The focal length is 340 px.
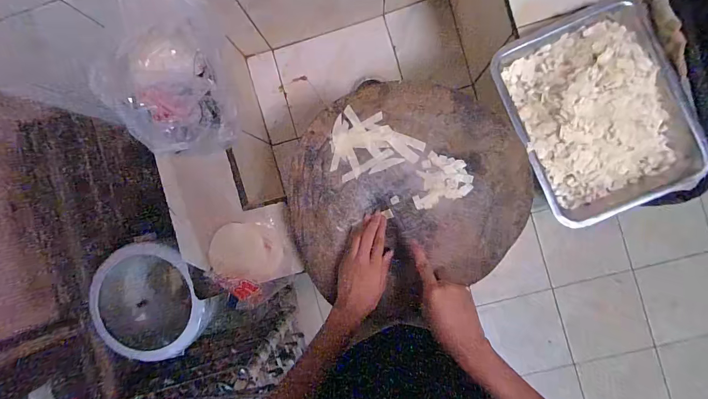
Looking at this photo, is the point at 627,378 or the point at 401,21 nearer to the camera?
the point at 401,21

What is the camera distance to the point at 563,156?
1.736ft

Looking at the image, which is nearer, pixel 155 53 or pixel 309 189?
pixel 309 189

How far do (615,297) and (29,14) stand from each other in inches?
75.25

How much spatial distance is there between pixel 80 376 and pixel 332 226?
73.9 cm

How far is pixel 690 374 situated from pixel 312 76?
1650mm

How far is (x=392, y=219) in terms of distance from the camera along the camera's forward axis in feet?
1.752

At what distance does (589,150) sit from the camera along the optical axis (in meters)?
0.522

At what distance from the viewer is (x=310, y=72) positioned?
0.901 metres

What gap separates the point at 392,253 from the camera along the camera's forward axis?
0.516m

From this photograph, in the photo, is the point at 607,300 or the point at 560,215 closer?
the point at 560,215

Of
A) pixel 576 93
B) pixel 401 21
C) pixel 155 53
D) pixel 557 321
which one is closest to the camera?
pixel 576 93

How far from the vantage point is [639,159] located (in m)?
0.545

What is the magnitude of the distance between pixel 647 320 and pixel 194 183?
160.7 centimetres

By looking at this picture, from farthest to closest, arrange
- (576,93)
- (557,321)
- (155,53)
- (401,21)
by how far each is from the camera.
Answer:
(557,321)
(401,21)
(155,53)
(576,93)

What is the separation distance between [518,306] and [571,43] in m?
1.036

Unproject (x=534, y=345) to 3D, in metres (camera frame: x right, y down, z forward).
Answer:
(0.667, 0.539, 1.274)

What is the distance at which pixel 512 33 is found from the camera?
59.2cm

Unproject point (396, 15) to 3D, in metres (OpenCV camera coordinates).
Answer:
(0.108, -0.465, 0.870)

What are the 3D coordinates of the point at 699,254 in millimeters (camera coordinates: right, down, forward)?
(1264, 202, 1261)

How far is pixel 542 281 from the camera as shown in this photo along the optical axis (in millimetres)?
1296

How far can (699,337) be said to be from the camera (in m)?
1.235

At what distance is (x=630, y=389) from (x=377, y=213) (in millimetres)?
1449
